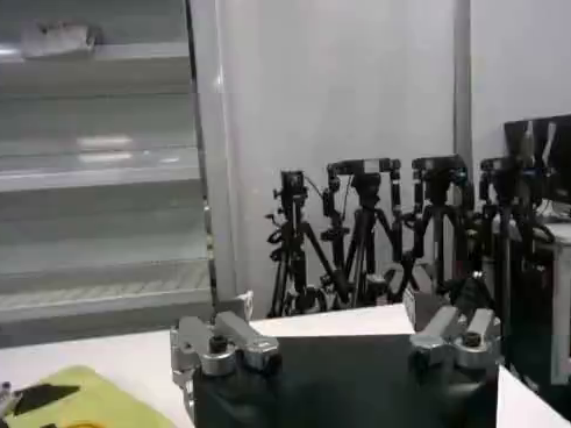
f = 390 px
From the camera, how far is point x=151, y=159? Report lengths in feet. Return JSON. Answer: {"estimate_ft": 5.0}
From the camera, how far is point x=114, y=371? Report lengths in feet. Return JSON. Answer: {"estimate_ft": 2.0}
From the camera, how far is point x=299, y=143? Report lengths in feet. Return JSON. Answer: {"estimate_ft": 5.6}
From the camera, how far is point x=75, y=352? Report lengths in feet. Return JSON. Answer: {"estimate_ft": 2.2}
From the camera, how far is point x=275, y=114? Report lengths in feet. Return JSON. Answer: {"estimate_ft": 5.5}
